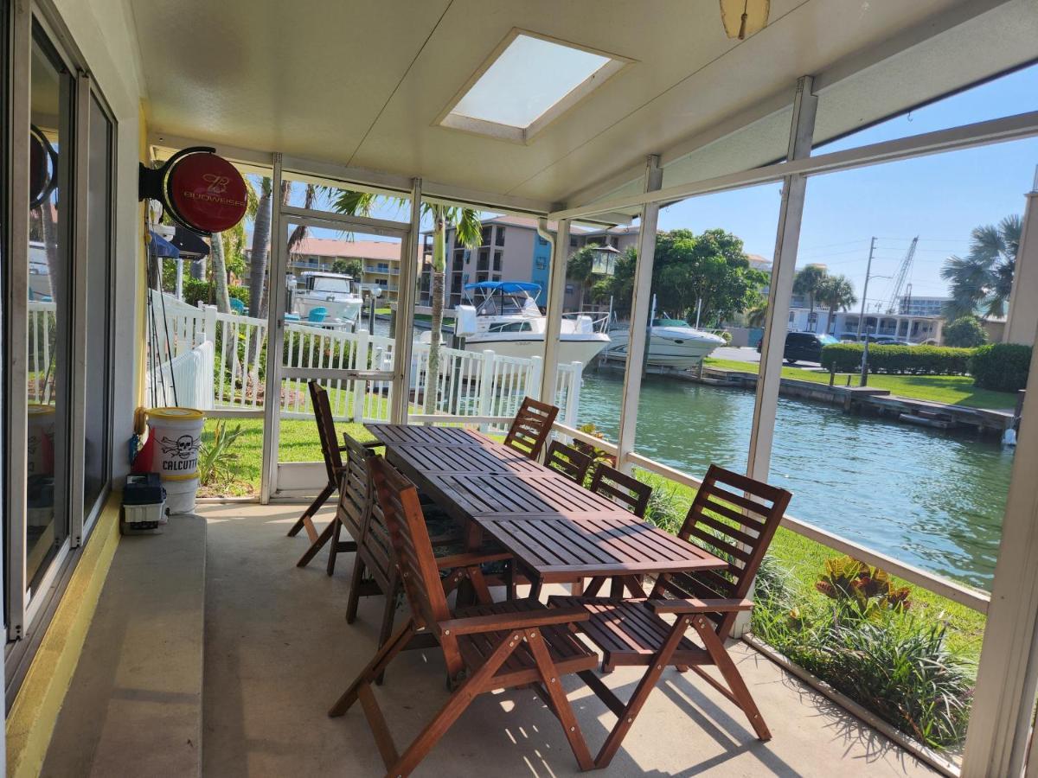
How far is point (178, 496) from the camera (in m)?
4.180
